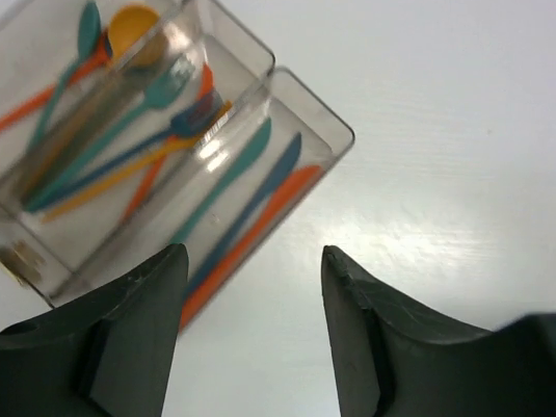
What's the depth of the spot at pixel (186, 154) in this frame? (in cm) roughly 33.1 cm
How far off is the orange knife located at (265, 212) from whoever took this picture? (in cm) roughly 33.4 cm
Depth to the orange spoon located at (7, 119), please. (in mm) roughly 319 mm
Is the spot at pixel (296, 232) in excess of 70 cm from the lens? no
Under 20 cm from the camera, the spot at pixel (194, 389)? no
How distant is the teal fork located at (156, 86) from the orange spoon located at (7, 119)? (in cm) roughly 12.2 cm
